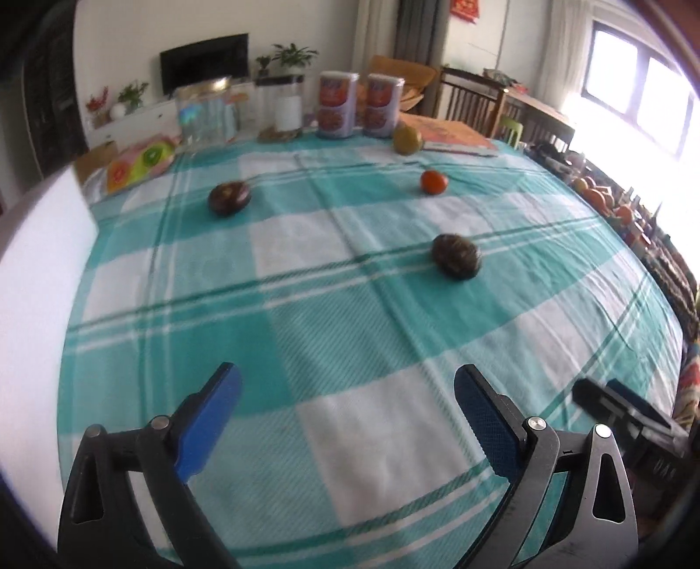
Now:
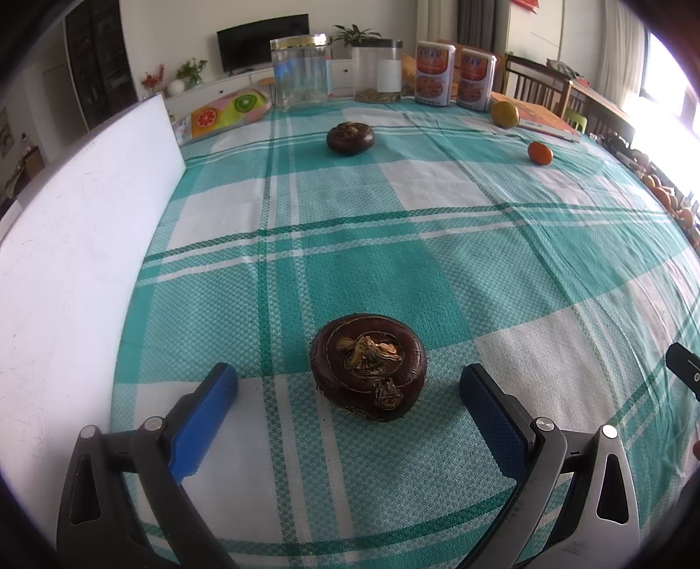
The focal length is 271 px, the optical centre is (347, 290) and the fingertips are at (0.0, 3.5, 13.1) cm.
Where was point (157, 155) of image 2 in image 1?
[68, 231]
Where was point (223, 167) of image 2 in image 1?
[125, 233]
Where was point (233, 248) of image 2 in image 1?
[124, 323]
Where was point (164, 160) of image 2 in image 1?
[76, 233]
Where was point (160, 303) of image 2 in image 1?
[79, 371]
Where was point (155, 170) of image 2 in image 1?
[68, 245]
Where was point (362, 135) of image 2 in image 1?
[236, 196]
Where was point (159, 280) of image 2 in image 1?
[78, 351]
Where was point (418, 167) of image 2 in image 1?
[285, 224]
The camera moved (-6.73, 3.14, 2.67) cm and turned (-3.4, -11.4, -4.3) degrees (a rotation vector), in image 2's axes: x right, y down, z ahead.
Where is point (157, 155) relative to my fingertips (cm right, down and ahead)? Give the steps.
In image 1: (68, 231)
Lens distortion: too large to triangulate
Estimated depth: about 18.0 cm
Right of the camera: about -17.4 cm
Down from the camera: about -12.4 cm
From the fingertips = (right, down, depth) - fingertips = (-17.4, -12.4, 18.0) - (0.0, 3.5, 13.1) = (-17.4, -15.9, 4.9) cm
Between the fingers? no
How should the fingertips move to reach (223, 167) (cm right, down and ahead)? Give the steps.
In image 1: (125, 233)
Lens distortion: significant, but it mostly cancels in the depth
With the camera's turn undone = (125, 233) rotated by (3.4, 11.4, 4.3) degrees = (206, 211)
Shift in y = 211 - 167 = 44 px
Pixels from centre = 211 - 290 = -79 px
Depth = (focal length * move down - pixels from centre * move ahead) / shift = (271 * 3.14 - (-79) * 2.67) / 44 = (850.94 - (-210.93)) / 44 = 1061.87 / 44 = 24.1 cm
Right of the camera: about -12.9 cm
Down from the camera: about -12.8 cm
From the fingertips = (right, down, depth) - fingertips = (-12.9, -12.8, 24.1) - (0.0, 3.5, 13.1) = (-12.9, -16.3, 11.0) cm
Between the fingers? no
